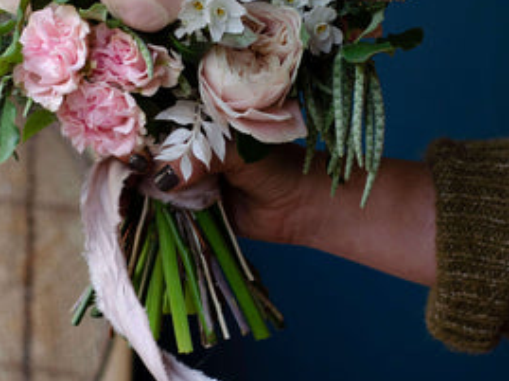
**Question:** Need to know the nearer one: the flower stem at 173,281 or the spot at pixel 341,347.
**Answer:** the flower stem at 173,281

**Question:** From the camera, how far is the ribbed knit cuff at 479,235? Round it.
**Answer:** 106 centimetres

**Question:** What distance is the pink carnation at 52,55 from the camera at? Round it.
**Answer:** 97 centimetres

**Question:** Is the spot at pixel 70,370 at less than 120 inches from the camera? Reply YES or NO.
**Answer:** YES

